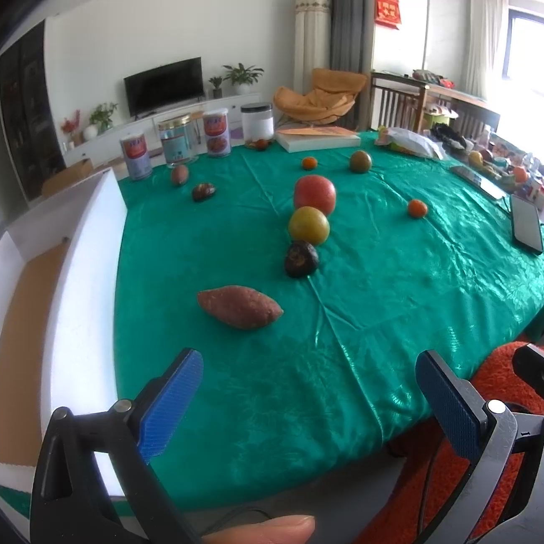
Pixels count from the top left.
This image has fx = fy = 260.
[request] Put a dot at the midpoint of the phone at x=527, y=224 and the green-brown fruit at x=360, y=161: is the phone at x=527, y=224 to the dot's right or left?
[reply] right
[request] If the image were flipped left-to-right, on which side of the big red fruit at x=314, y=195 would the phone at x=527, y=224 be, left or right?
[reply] left
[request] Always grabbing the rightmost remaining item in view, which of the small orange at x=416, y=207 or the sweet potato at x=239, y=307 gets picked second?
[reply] the sweet potato
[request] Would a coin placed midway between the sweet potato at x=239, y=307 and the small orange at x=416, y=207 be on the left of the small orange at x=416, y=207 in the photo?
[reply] yes
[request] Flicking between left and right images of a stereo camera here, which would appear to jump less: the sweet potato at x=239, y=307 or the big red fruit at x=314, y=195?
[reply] the big red fruit
